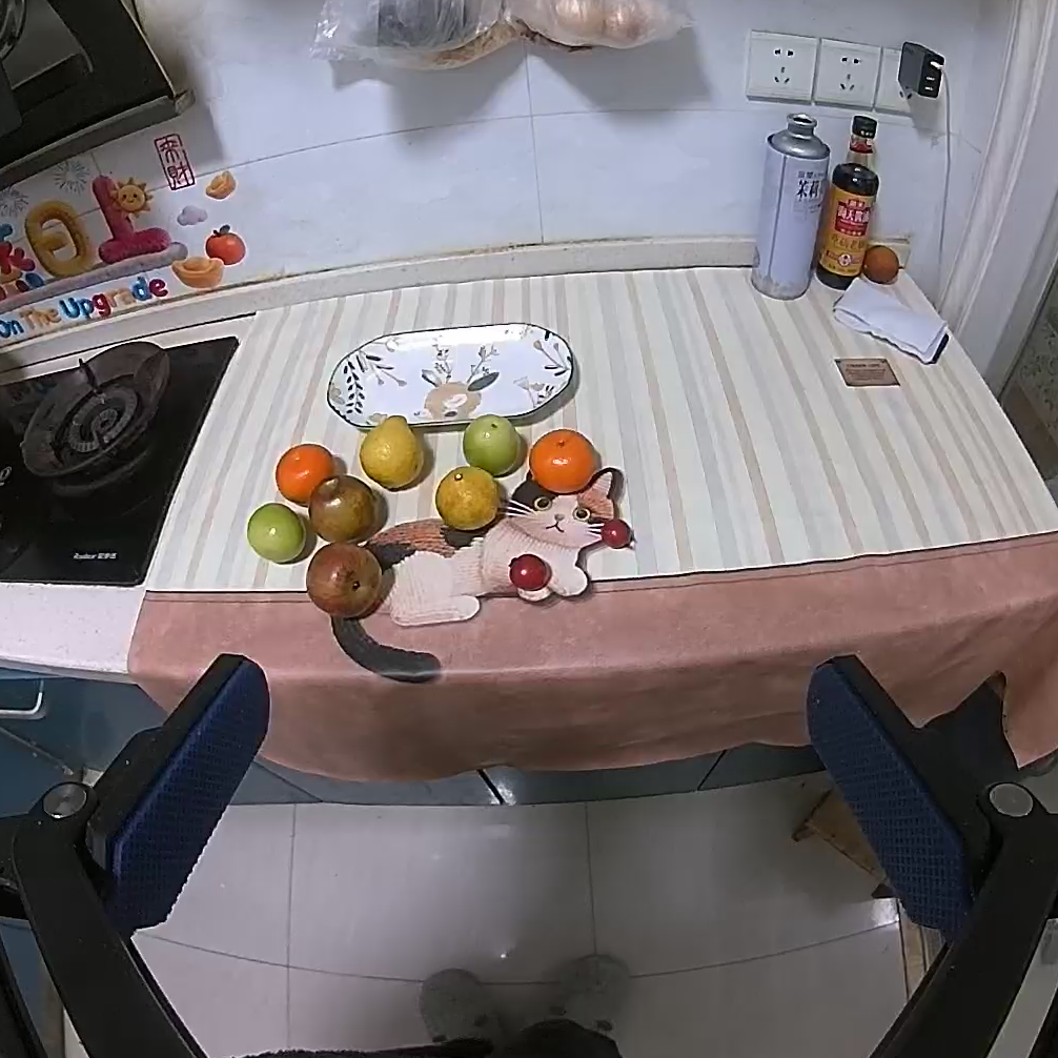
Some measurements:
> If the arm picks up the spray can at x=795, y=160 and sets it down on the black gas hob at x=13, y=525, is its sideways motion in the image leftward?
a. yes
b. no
a
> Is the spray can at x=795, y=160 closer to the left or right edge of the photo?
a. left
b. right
b
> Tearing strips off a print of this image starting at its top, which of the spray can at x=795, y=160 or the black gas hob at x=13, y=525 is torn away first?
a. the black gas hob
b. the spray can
b
